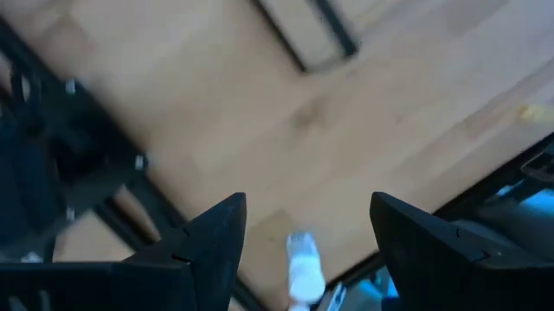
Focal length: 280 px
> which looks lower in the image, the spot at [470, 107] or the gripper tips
the gripper tips
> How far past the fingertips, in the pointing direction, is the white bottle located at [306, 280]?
about 0.158 m
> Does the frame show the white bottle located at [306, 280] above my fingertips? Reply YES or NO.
NO
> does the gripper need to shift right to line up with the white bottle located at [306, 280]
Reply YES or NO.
YES
